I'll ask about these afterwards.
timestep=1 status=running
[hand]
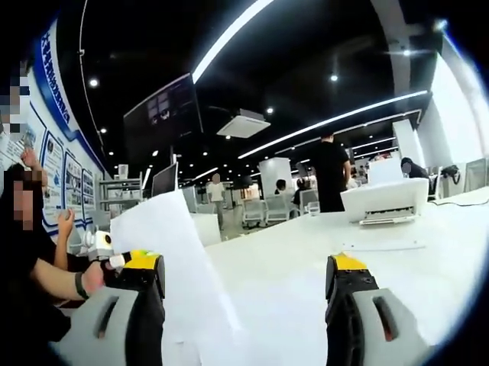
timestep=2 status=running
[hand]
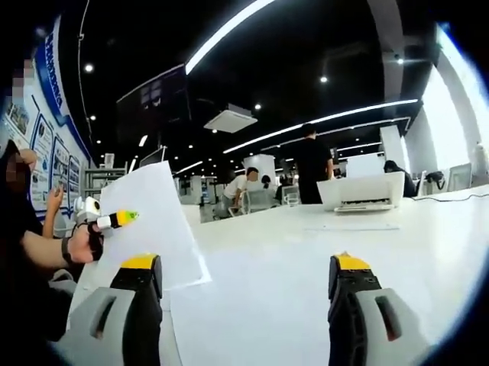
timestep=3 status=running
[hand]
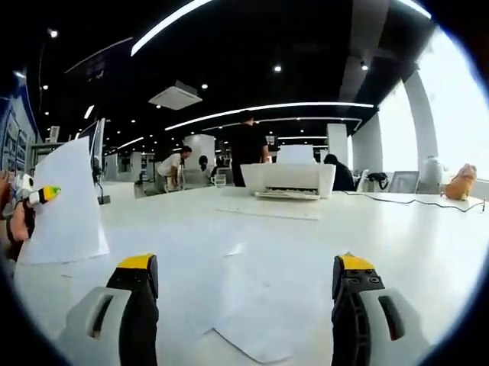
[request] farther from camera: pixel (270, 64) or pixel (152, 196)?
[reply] For pixel (270, 64) versus pixel (152, 196), the deeper object is pixel (270, 64).
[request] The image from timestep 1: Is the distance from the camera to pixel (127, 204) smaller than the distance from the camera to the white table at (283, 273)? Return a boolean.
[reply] False
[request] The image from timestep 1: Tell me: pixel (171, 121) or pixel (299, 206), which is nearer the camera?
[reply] Comparing how far pixel (171, 121) and pixel (299, 206) are from the camera, the nearer is pixel (171, 121).
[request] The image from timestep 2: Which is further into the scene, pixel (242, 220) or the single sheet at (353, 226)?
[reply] When pixel (242, 220) and the single sheet at (353, 226) are compared by camera distance, the farther is pixel (242, 220).
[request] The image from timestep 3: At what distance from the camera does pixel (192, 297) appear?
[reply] Pixel (192, 297) has a depth from the camera of 0.12 m.
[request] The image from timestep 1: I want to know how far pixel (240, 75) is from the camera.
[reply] The distance from the camera to pixel (240, 75) is 2.14 m.
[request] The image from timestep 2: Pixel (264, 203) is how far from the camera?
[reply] From the lens, pixel (264, 203) is about 3.17 m away.
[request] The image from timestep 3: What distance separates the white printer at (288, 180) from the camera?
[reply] Judging by eye, the white printer at (288, 180) is 0.69 m from the camera.
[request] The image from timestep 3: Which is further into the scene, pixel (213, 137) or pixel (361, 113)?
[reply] Of pixel (213, 137) and pixel (361, 113), the camera is farther from pixel (213, 137).
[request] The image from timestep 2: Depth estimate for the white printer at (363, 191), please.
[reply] From the lens, the white printer at (363, 191) is about 0.56 m away.
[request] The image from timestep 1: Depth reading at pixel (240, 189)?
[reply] The z-distance from the camera to pixel (240, 189) is 5.18 m.
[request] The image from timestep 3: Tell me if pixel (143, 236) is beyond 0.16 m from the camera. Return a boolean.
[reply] True
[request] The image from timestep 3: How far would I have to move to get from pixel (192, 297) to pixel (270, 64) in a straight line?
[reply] The 3D distance between pixel (192, 297) and pixel (270, 64) comes to 3.17 m.
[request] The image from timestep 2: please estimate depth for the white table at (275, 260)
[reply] The camera sees the white table at (275, 260) at a depth of 0.27 m.
